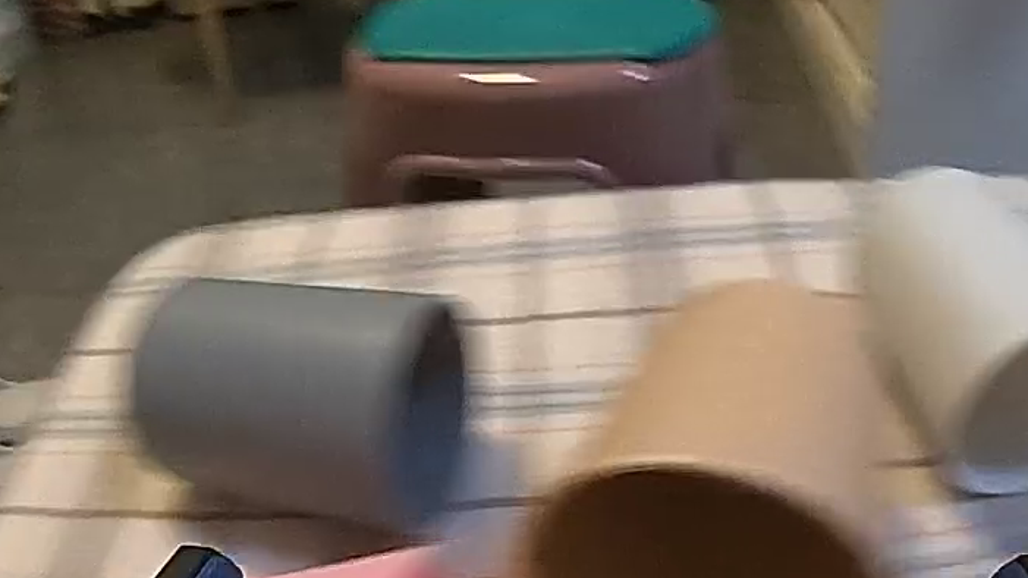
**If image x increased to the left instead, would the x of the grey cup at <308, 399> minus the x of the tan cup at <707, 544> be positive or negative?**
positive

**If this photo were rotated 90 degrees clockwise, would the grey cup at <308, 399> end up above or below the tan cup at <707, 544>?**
above

